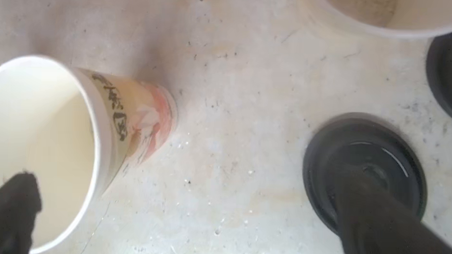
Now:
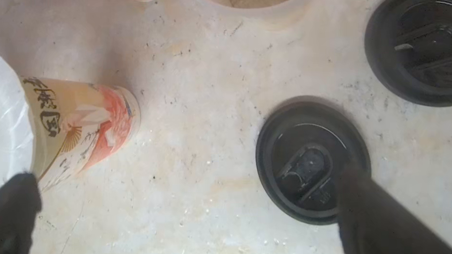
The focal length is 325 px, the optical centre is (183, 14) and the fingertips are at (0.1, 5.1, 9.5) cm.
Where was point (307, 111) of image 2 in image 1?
[363, 129]
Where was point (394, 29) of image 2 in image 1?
out of view
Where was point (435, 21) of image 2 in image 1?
out of view
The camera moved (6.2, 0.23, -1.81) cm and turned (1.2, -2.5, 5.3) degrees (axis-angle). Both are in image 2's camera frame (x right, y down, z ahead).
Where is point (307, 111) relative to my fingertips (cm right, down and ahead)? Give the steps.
Match in image 1: (363, 129)
Lens distortion: small
Corrected for the turn = (363, 129) rotated by (-1.2, 2.5, -5.3) degrees = (394, 121)
Shift in x = 394 − 307 = 87 px
Pixels from centre = 394 − 183 = 211 px
Depth = (focal length × move right − pixels from centre × move ahead) ÷ shift = (325 × 6.2 − 211 × (-1.81)) ÷ 87 = (2015 − (-381.91)) ÷ 87 = 2396.91 ÷ 87 = 27.6 cm
Right of the camera ≈ 10.5 cm
Down from the camera ≈ 7.7 cm
Offset = (right, down, depth) − fingertips = (10.5, 7.7, 27.6) − (0.1, 5.1, 9.5) = (10.4, 2.6, 18.1) cm
Between the fingers? no
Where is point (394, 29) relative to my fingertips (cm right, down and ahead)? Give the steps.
Match in image 1: out of view, so can't triangulate
Depth by eye ≈ 26.0 cm
Right of the camera = (x − centre x) × depth ÷ focal length = (394 − 183) × 26.0 ÷ 325 = 16.9 cm
Down from the camera = (y − centre y) × depth ÷ focal length = (29 − 14) × 26.0 ÷ 325 = 1.2 cm
Offset = (right, down, depth) − fingertips = (16.9, 1.2, 26.0) − (0.1, 5.1, 9.5) = (16.8, -3.9, 16.5) cm
Between the fingers? no
